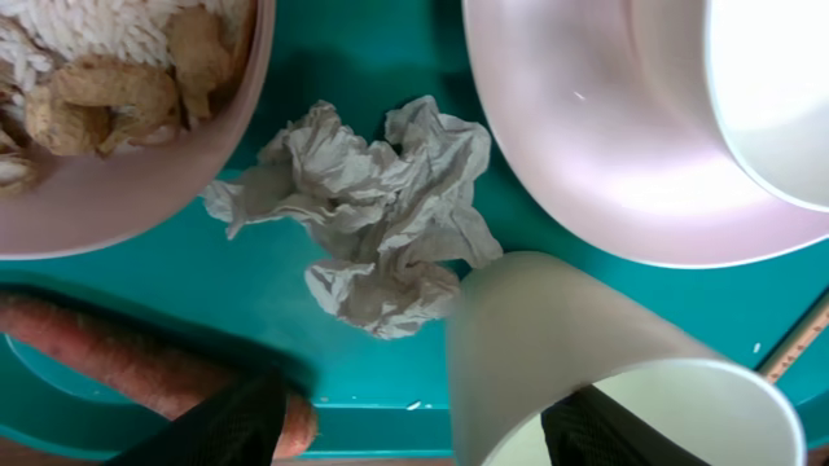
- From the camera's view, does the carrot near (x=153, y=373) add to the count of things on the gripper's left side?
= yes
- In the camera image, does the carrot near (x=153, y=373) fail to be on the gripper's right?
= yes
